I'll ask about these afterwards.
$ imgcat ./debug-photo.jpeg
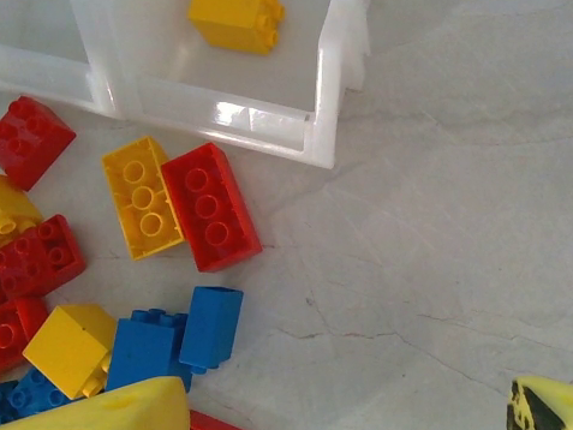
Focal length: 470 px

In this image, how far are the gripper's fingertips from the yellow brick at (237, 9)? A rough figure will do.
22 cm
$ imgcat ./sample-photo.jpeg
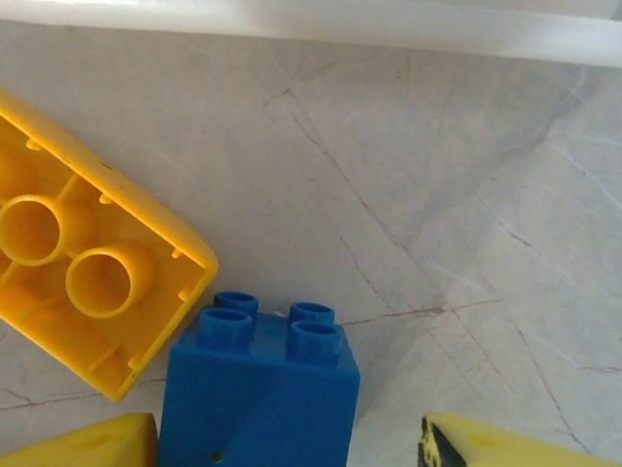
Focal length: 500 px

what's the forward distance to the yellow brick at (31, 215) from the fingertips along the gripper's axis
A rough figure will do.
2 cm
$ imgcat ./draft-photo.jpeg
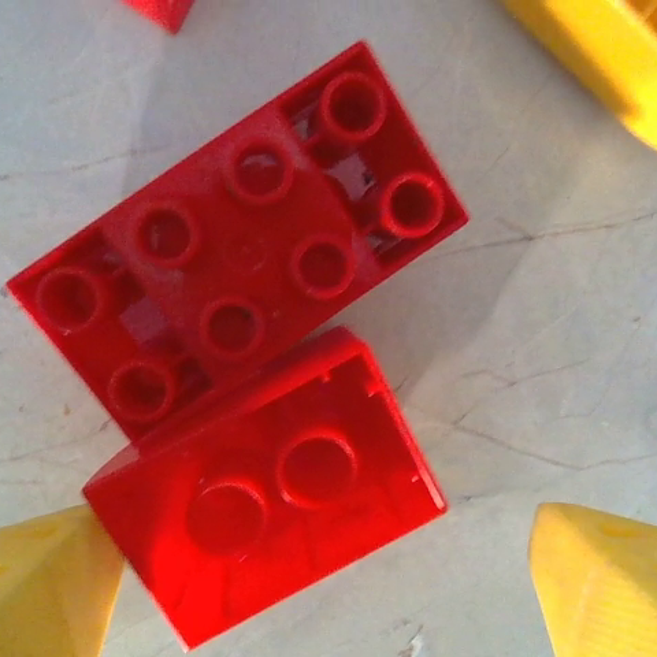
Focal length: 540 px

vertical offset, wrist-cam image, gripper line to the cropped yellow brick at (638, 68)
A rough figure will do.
Up: 7 cm
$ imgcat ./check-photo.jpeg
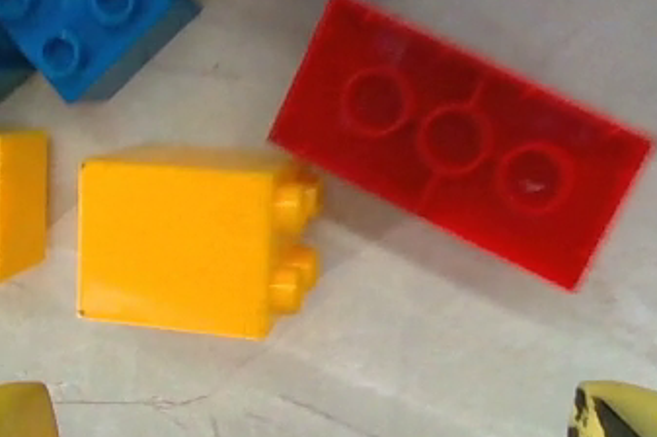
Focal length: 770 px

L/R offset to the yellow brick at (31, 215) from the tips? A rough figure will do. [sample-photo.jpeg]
Left: 5 cm
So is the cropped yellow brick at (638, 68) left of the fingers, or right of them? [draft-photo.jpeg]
Right
